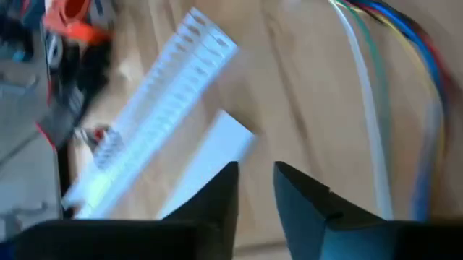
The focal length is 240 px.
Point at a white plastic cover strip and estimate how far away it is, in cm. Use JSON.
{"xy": [200, 49], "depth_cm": 26.6}
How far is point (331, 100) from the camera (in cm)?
23.1
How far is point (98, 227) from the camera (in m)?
0.035
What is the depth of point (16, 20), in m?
3.063
